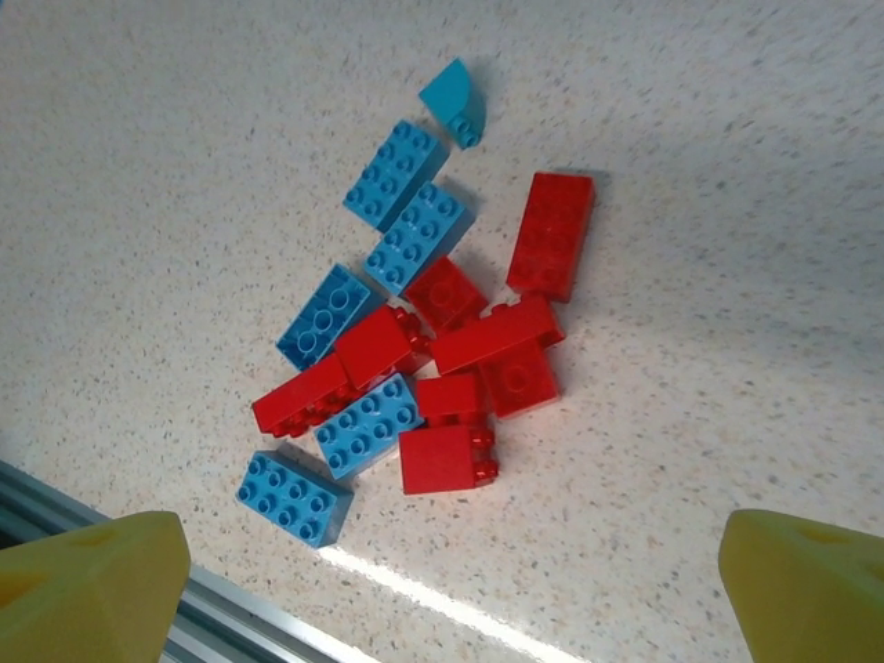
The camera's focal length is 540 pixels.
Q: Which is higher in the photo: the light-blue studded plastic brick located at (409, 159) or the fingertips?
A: the light-blue studded plastic brick located at (409, 159)
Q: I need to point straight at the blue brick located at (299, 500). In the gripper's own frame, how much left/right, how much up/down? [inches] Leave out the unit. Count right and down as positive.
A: -3.3, 5.8
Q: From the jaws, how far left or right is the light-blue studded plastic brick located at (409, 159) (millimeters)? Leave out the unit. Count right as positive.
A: -23
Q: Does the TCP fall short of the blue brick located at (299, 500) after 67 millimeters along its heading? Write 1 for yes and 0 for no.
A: 1
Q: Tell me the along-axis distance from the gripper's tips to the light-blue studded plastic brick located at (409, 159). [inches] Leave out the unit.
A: 10.3
